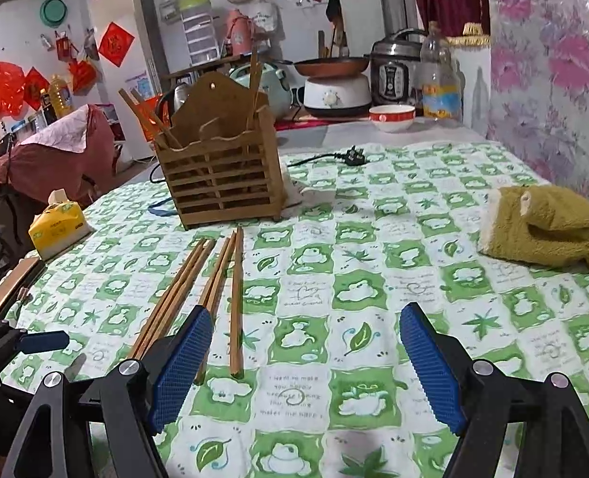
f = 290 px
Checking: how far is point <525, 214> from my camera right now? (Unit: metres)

0.196 metres

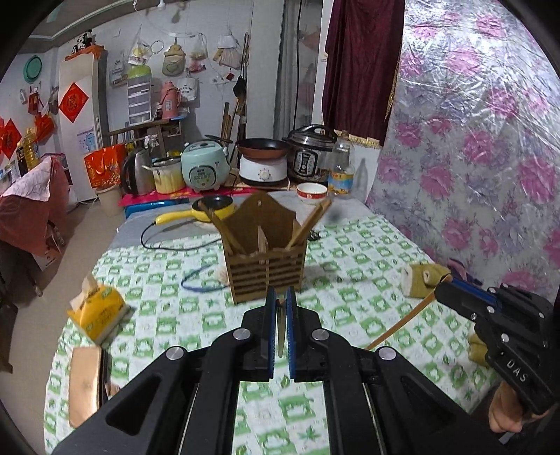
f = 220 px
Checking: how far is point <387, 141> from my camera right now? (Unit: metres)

0.681 metres

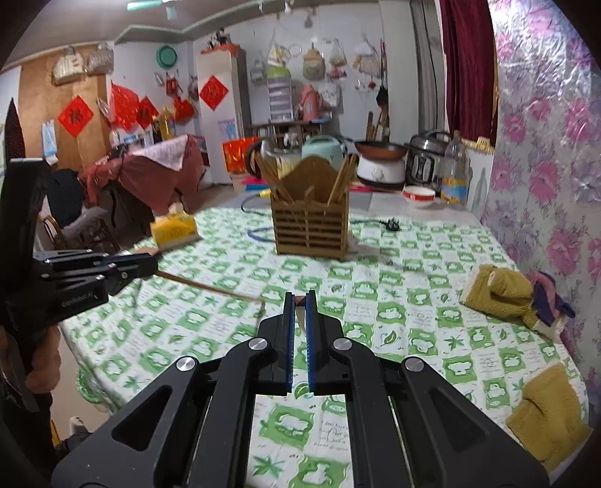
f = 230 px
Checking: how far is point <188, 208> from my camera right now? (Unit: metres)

2.169 metres

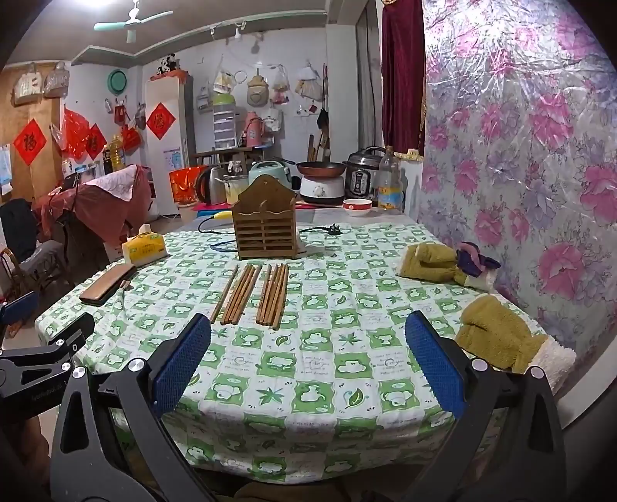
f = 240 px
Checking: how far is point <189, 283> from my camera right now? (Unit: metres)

0.454 metres

